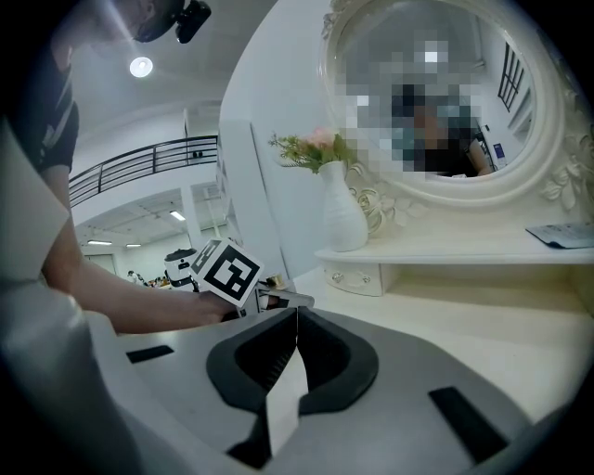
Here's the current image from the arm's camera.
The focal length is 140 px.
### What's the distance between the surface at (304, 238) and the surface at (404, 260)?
21.2 inches

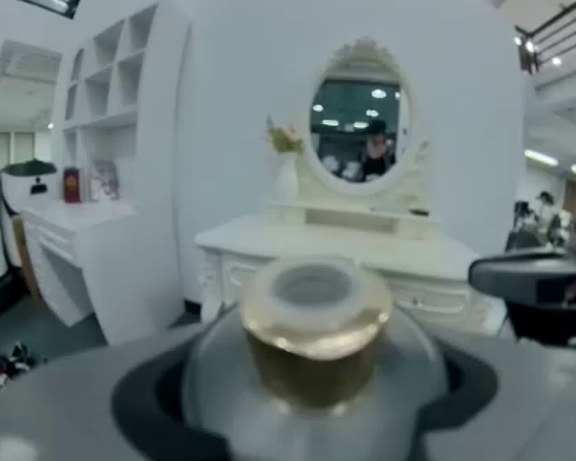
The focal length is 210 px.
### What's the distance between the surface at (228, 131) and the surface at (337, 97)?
21.6 inches

